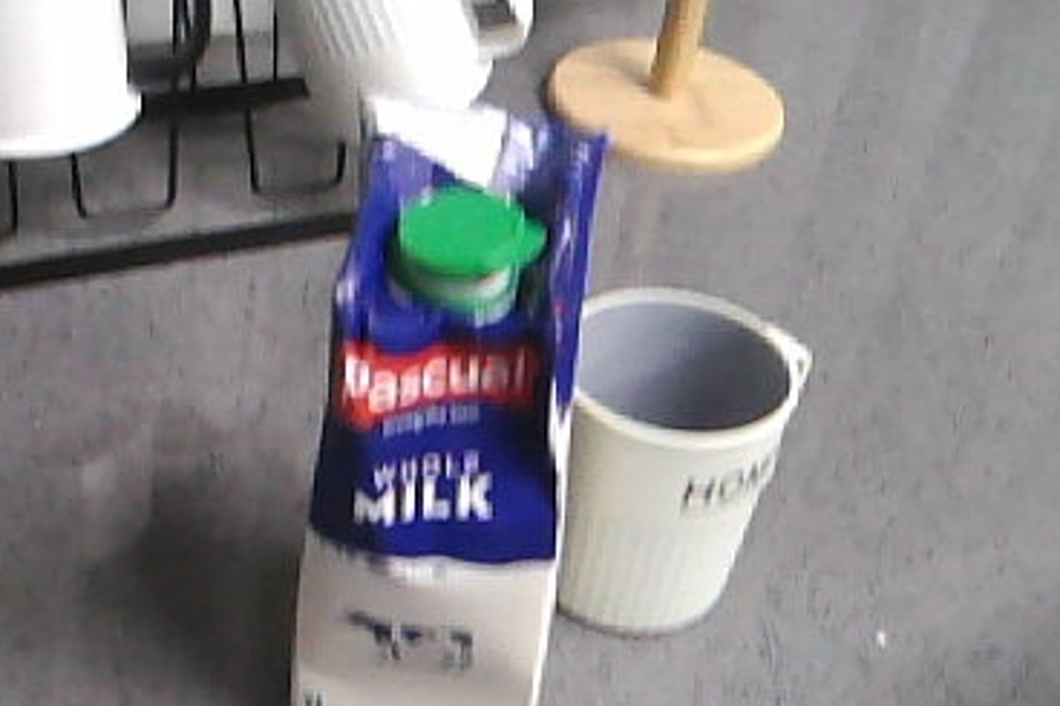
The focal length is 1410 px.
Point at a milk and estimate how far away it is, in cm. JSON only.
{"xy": [436, 445], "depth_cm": 34.5}
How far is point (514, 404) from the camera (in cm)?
34.1
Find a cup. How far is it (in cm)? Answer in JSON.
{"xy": [672, 456], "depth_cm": 43.7}
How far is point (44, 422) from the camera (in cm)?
54.3
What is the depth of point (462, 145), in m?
0.35
